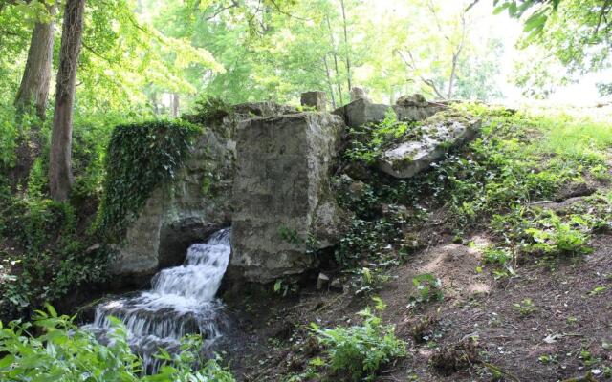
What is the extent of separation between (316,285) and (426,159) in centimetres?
293

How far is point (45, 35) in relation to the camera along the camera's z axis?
11055mm

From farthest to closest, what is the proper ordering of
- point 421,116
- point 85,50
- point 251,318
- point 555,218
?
point 85,50
point 421,116
point 251,318
point 555,218

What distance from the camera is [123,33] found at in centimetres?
1040

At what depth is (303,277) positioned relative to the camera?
639cm

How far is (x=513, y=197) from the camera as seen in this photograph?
6.27 meters

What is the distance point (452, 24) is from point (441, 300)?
1592 cm

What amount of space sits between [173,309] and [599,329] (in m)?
5.08

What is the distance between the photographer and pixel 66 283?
7336mm

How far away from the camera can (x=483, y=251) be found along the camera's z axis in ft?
17.5

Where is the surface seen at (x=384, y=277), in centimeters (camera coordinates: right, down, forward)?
(99, 109, 558)

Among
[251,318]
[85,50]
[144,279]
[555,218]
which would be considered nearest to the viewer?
[555,218]

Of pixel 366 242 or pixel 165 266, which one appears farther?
pixel 165 266

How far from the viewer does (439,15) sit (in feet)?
58.2

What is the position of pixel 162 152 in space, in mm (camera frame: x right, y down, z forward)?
(-2536, -682, 7816)

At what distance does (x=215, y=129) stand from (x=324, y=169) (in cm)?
274

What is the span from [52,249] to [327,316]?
5409 mm

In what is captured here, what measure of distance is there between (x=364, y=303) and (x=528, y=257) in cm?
192

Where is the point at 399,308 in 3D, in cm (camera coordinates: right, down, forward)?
(102, 129, 486)

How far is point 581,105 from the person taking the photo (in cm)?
1009

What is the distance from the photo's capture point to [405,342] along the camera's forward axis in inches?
163

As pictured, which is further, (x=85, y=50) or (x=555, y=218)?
(x=85, y=50)

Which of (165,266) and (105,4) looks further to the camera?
(105,4)
